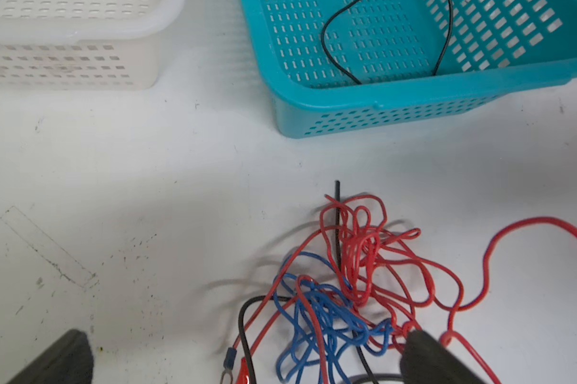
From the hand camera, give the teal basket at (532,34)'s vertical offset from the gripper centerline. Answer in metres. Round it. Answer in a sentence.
Moving 0.06 meters up aligns it.
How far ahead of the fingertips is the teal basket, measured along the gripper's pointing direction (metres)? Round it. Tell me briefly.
Roughly 0.22 meters ahead of the tips.
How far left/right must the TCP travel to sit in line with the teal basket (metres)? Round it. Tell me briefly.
0.24 meters to the right, roughly.
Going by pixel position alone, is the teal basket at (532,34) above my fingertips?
Yes.
